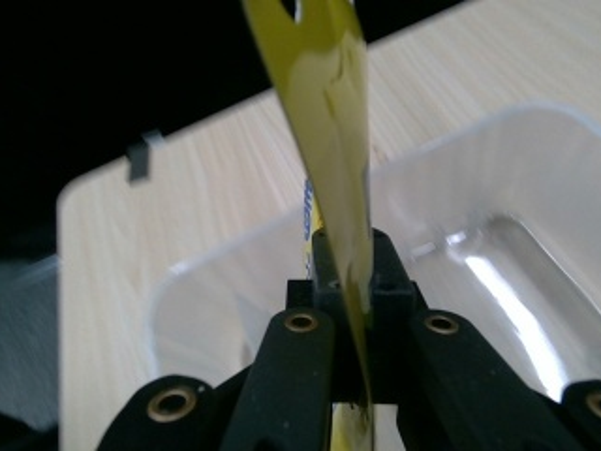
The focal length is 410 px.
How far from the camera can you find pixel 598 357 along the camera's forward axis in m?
0.221

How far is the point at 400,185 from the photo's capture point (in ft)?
0.726

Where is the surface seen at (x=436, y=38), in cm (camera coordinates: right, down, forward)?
(12.9, -17.7, 38.3)

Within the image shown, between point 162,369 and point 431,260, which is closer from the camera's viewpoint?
point 162,369

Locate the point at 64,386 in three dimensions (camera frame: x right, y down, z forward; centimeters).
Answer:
(-16.9, 11.5, 29.3)

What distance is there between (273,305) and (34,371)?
108.3 centimetres

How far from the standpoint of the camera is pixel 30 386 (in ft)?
3.377

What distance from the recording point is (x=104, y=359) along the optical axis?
11.68 inches

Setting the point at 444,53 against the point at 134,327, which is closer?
the point at 134,327

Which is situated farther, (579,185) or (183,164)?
(183,164)

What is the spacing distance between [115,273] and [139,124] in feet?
2.073

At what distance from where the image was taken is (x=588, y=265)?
0.234 metres

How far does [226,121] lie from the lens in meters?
0.394

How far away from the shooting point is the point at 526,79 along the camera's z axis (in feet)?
1.090

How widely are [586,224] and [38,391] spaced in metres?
1.208

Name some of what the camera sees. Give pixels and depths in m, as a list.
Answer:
- tub [519,264]: 0.256 m

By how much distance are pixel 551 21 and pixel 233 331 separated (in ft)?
1.237

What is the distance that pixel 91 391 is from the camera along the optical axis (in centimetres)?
28.6
